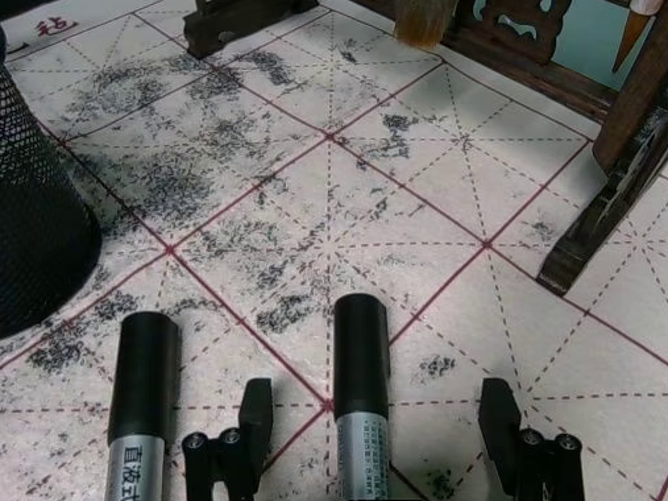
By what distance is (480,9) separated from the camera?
222 mm

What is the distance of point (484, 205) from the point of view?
245mm

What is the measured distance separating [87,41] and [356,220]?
234 millimetres

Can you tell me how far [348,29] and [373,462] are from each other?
0.277 metres

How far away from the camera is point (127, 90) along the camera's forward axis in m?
0.307

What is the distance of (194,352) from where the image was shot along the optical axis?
20.4 cm

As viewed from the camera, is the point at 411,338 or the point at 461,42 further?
the point at 461,42

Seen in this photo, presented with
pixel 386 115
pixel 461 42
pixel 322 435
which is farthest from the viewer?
pixel 386 115

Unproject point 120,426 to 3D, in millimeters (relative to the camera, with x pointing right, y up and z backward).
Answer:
(-69, -57, -171)

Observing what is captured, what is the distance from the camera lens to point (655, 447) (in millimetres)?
176

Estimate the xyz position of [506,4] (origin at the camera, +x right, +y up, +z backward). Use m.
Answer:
(0.072, 0.102, -0.209)

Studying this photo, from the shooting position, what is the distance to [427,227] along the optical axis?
0.780 ft

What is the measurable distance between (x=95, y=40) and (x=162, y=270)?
20.4 cm

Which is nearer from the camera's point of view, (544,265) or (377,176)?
(544,265)

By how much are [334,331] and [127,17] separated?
0.288m

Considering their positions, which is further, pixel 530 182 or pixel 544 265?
pixel 530 182

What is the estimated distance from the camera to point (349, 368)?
181mm

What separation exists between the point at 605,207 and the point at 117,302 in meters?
0.197

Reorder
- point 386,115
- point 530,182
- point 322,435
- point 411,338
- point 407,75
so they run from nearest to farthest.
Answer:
point 322,435 < point 411,338 < point 530,182 < point 386,115 < point 407,75

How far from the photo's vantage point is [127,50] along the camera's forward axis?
332 millimetres

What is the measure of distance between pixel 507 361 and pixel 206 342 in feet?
0.383

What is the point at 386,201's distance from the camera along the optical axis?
0.248m

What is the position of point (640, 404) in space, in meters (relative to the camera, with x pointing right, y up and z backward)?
(0.112, -0.056, -0.186)
